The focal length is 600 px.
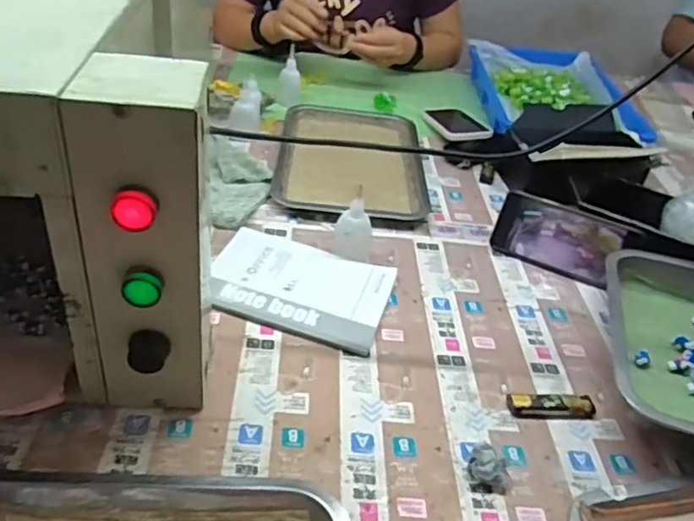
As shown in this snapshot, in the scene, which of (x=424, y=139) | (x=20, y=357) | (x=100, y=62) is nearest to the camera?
(x=100, y=62)

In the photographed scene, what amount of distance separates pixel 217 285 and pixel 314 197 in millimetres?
238

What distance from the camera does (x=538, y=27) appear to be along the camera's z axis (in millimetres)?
1963

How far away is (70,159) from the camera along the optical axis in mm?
367

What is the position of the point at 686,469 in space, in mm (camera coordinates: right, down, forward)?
(289, 178, 535)

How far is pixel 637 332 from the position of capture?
64.3 cm

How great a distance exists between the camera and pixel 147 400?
0.51 m

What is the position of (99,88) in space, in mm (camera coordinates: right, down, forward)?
(-150, -104, 356)

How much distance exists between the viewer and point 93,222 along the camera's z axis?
1.299ft

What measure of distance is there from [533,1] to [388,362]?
172.0cm

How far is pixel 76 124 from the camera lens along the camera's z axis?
0.35 m

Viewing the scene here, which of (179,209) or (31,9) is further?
(31,9)

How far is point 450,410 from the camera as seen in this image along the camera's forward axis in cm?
56.1

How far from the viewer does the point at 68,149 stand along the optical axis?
14.30 inches

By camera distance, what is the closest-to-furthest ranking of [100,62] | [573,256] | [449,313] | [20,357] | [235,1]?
1. [100,62]
2. [20,357]
3. [449,313]
4. [573,256]
5. [235,1]

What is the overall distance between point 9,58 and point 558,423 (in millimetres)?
528

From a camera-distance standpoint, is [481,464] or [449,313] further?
[449,313]

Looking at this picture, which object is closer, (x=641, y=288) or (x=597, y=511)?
(x=597, y=511)

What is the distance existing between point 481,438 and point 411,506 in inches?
3.81

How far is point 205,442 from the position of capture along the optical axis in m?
0.49

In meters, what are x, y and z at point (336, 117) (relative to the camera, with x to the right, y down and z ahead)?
(-0.017, -0.233, 0.980)

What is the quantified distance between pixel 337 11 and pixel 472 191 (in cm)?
48.3

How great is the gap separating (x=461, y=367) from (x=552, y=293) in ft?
0.58
